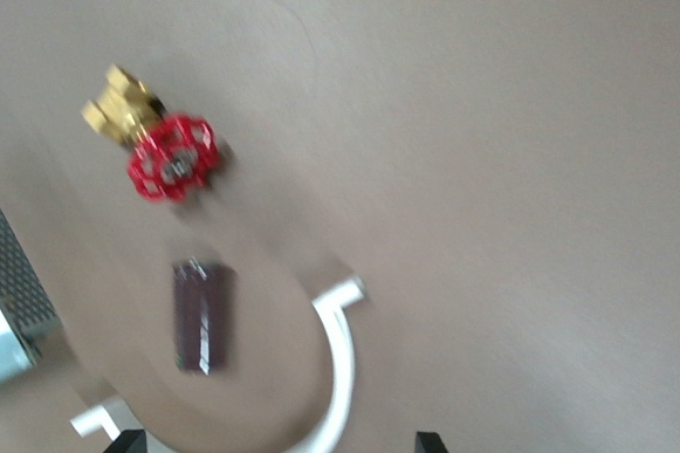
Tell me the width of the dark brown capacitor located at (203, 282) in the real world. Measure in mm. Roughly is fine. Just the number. 31
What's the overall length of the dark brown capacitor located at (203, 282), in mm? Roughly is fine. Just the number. 64
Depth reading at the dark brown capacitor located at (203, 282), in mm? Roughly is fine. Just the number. 255
